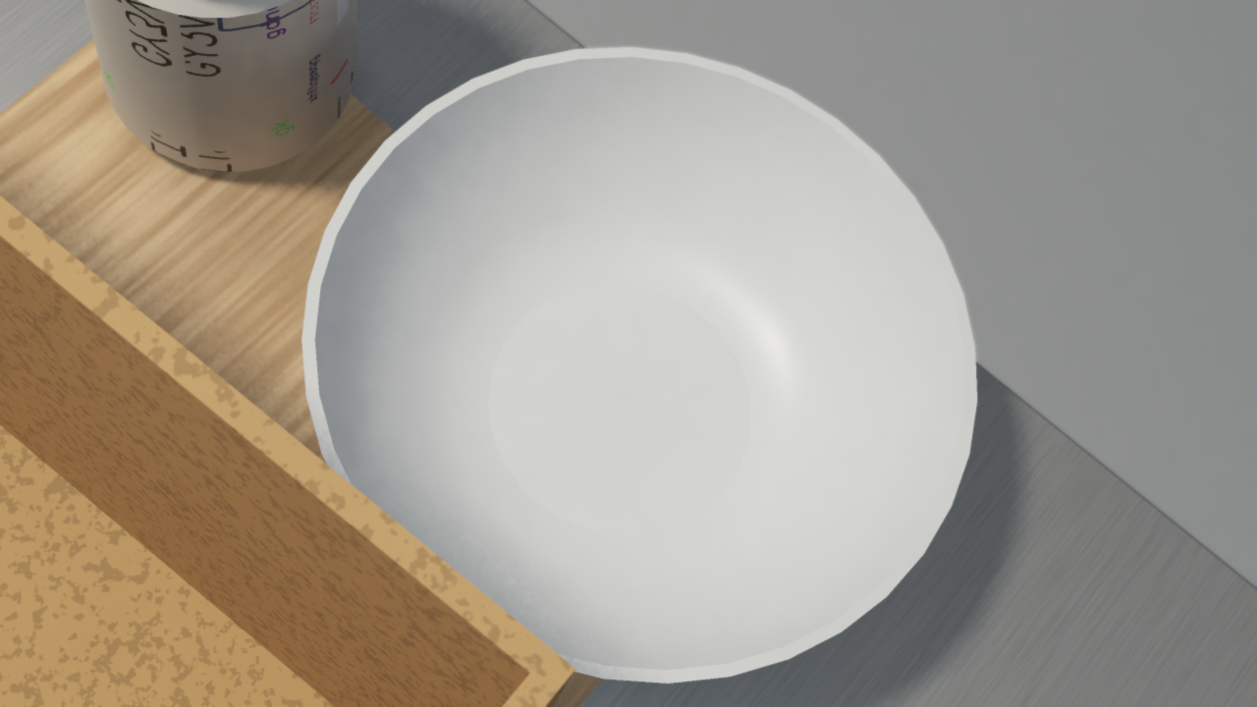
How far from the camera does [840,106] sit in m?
1.615

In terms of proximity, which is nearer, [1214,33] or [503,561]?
[503,561]

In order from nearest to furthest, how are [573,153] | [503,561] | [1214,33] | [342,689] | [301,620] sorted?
[301,620] < [342,689] < [503,561] < [573,153] < [1214,33]

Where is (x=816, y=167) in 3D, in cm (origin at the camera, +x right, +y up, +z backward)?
(5.0, 4.9, -47.5)

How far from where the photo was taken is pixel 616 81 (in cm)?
47.0

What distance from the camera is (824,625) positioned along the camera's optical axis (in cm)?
41.6

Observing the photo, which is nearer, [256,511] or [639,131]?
[256,511]

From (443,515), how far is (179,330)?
89 mm

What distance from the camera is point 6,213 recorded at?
0.297 metres

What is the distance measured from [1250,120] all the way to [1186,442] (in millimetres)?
339

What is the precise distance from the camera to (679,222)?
491mm

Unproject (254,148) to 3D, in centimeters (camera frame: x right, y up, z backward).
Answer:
(-9.8, 5.4, -47.4)

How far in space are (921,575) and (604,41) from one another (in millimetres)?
1177

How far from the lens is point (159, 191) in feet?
1.589

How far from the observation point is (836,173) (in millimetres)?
472

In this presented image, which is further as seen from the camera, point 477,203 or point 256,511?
point 477,203

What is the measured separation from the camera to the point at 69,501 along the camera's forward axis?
449 millimetres

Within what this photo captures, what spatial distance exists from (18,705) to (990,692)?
244mm

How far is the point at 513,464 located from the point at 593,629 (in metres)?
0.055

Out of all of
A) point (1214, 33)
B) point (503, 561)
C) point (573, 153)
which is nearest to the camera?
point (503, 561)

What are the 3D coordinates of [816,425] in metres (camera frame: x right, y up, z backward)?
(0.050, -0.019, -0.477)

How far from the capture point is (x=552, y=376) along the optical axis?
477 mm

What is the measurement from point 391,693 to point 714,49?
1294mm
